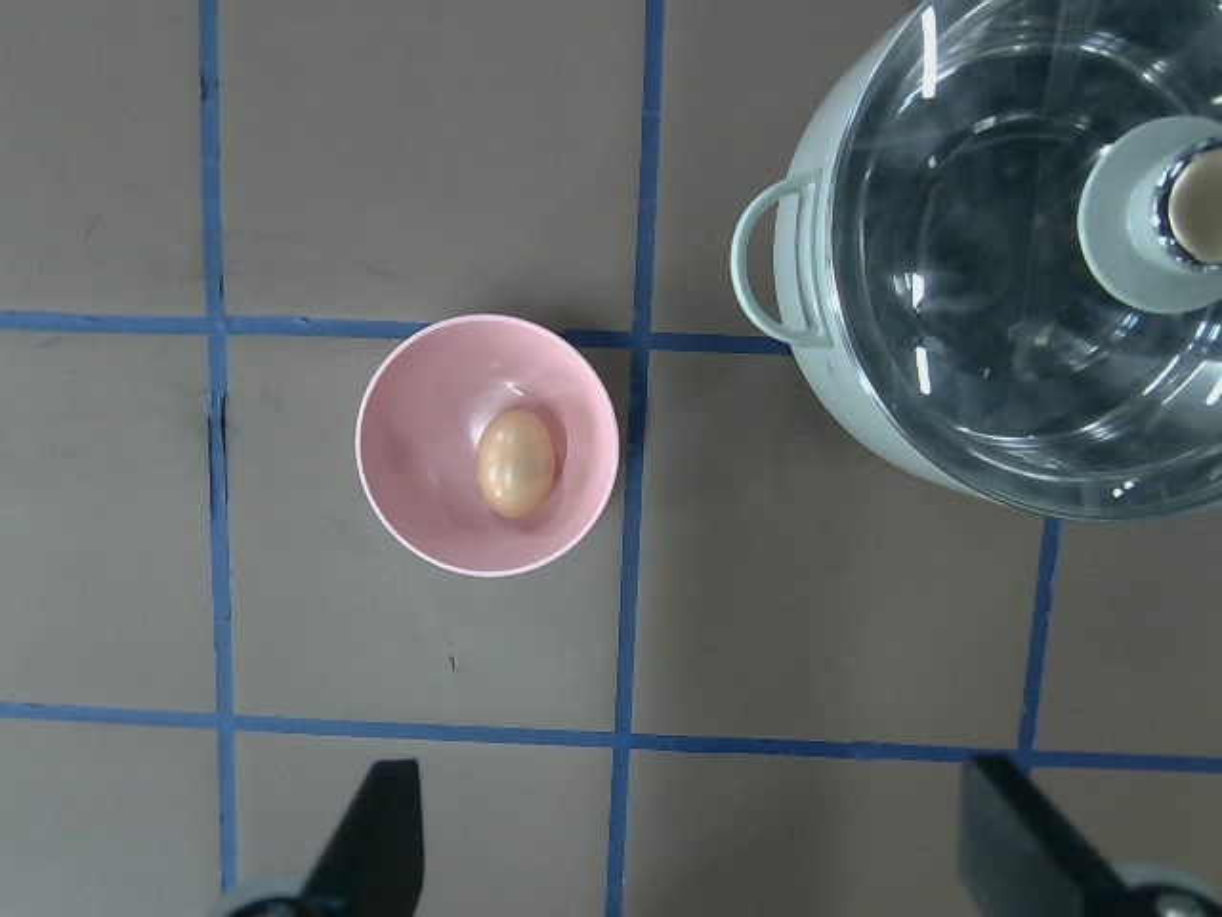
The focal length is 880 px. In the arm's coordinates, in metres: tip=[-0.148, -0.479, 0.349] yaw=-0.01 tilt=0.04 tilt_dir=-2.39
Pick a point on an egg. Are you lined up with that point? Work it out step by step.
Egg: pixel (516, 457)
Going straight down, the gripper lands at: (655, 481)
Gap right in the picture ≈ -0.074 m
Gap up in the picture ≈ 0.018 m
Picture right, in the arm's axes = (cos(yaw), sin(yaw)) = (cos(-0.01), sin(-0.01)) = (1.000, -0.010)
Picture up, in the arm's axes = (-sin(yaw), cos(yaw)) = (0.010, 1.000)
Move = gap right × picture right + gap up × picture up = -0.074 × (1.000, -0.010) + 0.018 × (0.010, 1.000) = (-0.074, 0.019) m
New position = tip + move = (-0.148, -0.479) + (-0.074, 0.019) = (-0.222, -0.460) m
Length of the move = √((-0.074)² + 0.019²) = 0.076 m
Lined up (within 0.02 m)? 0.076 ≥ 0.02, so no
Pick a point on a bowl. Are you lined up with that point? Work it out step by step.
Bowl: pixel (472, 367)
Going straight down, the gripper lands at: (655, 481)
Gap right in the picture ≈ -0.099 m
Gap up in the picture ≈ 0.066 m
Picture right, in the arm's axes = (cos(yaw), sin(yaw)) = (cos(-0.01), sin(-0.01)) = (1.000, -0.010)
Picture up, in the arm's axes = (-sin(yaw), cos(yaw)) = (0.010, 1.000)
Move = gap right × picture right + gap up × picture up = -0.099 × (1.000, -0.010) + 0.066 × (0.010, 1.000) = (-0.098, 0.067) m
New position = tip + move = (-0.148, -0.479) + (-0.098, 0.067) = (-0.246, -0.412) m
Length of the move = √((-0.098)² + 0.067²) = 0.119 m
Lined up (within 0.02 m)? 0.119 ≥ 0.02, so no
